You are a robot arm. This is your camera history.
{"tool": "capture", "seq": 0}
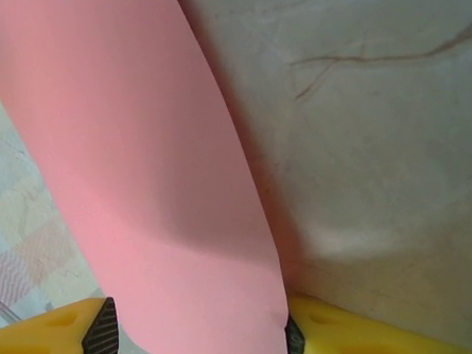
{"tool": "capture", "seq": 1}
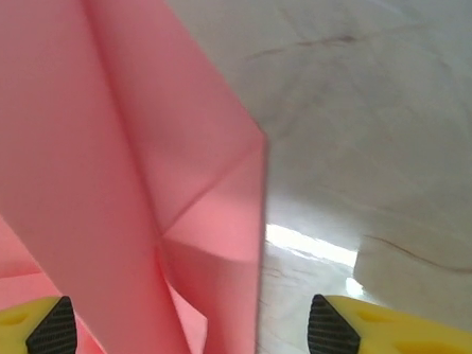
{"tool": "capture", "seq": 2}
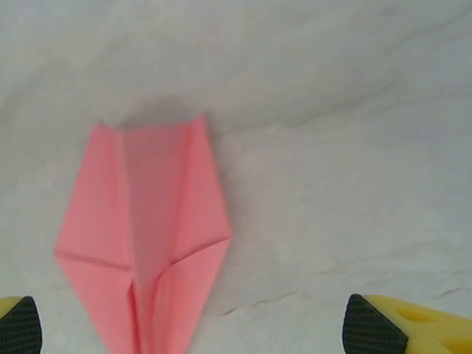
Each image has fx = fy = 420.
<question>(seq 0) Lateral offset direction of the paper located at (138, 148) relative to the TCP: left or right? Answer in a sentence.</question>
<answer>With the gripper as reference, the paper located at (138, 148) sits to the left.</answer>
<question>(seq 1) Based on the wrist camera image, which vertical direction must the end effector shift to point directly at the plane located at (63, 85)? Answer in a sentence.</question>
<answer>To point straight at the plane located at (63, 85), the robot's hand shifts in its camera picture up.</answer>
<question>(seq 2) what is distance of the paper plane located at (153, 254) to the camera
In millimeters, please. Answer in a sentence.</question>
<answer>The camera is separated from the paper plane located at (153, 254) by 299 millimetres.</answer>
